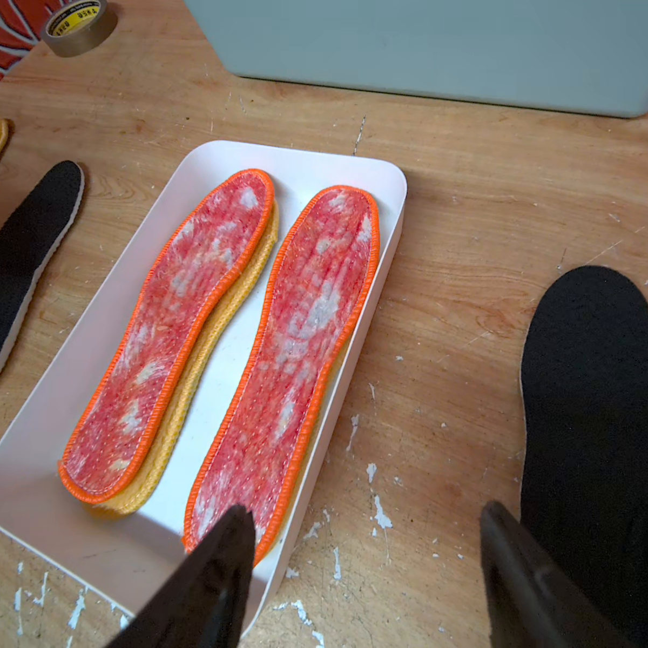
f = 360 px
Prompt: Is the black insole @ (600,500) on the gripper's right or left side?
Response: right

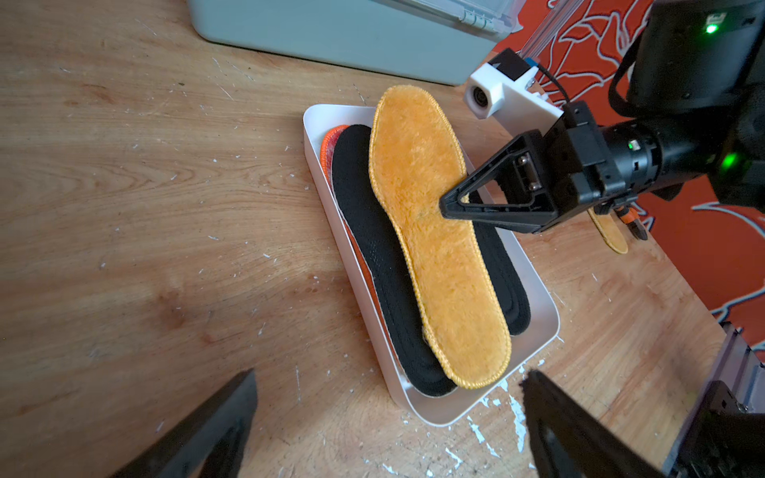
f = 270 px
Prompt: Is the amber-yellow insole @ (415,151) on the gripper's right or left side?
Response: right

